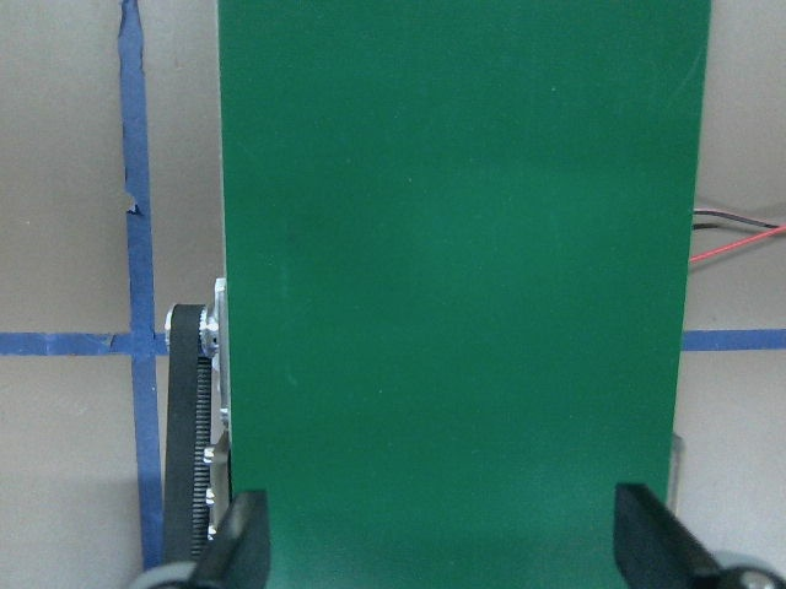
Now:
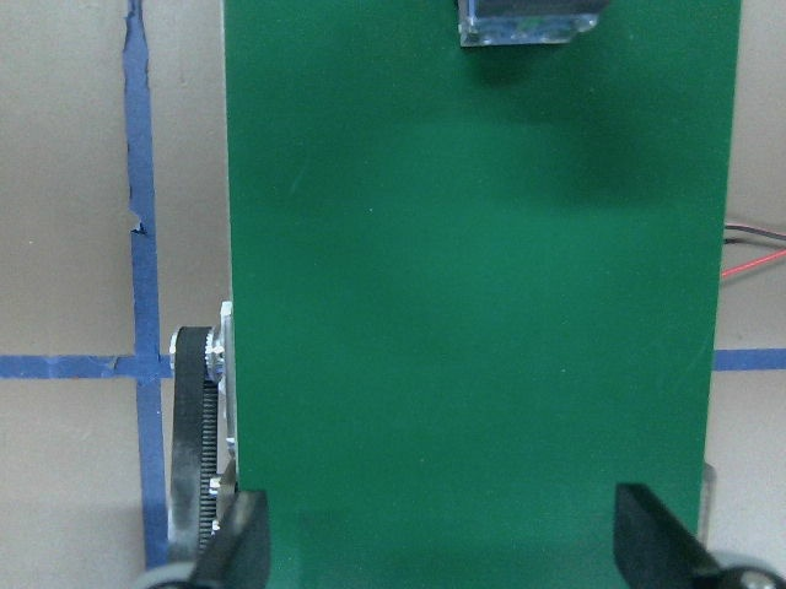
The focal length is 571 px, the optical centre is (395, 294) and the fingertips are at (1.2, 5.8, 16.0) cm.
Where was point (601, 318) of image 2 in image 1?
[581, 300]
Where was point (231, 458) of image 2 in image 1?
[225, 429]
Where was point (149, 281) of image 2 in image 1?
[144, 261]
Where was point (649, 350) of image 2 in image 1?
[626, 333]
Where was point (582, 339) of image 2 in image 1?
[564, 321]
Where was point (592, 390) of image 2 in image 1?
[573, 371]
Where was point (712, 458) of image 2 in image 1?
[682, 428]
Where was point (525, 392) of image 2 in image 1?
[511, 373]
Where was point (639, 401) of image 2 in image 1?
[615, 381]
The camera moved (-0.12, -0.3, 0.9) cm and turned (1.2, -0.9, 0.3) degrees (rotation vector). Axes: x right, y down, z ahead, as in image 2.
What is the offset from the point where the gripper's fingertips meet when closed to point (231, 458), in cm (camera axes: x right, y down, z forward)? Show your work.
Match in image 1: (225, 429)
Lens distortion: small
Corrected for the turn = (225, 429) rotated by (-1.2, 0.9, -0.3) degrees = (235, 442)
Disparity in y = 442 - 458 = -16 px
Pixels from centre = 442 - 294 = 148 px
Depth = (focal length * move down - pixels from centre * move ahead) / disparity = (571 * (-0.3) - 148 * 0.9) / (-16) = (-171.3 - 133.2) / (-16) = -304.5 / (-16) = 19.0 cm
Right of the camera = (x - centre x) * depth / focal length = (231 - 395) * 19.0 / 571 = -5.5 cm
Down from the camera = (y - centre y) * depth / focal length = (458 - 294) * 19.0 / 571 = 5.5 cm
From the fingertips = (right, down, depth) - fingertips = (-5.5, 5.5, 19.0) - (1.2, 5.8, 16.0) = (-6.7, -0.3, 3.0) cm
Would the fingertips close on that exact spot? no
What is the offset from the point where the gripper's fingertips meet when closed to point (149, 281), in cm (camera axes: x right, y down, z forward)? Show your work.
Match in image 1: (144, 261)
Lens distortion: small
Corrected for the turn = (144, 261) rotated by (-1.2, 0.9, -0.3) degrees = (155, 274)
Disparity in y = 274 - 281 = -7 px, too small to triangulate
Depth ~ 23.7 cm
Right of the camera = (x - centre x) * depth / focal length = (149 - 395) * 23.7 / 571 = -10.2 cm
Down from the camera = (y - centre y) * depth / focal length = (281 - 294) * 23.7 / 571 = -0.5 cm
From the fingertips = (right, down, depth) - fingertips = (-10.2, -0.5, 23.7) - (1.2, 5.8, 16.0) = (-11.4, -6.3, 7.7) cm
Would the fingertips close on that exact spot? no
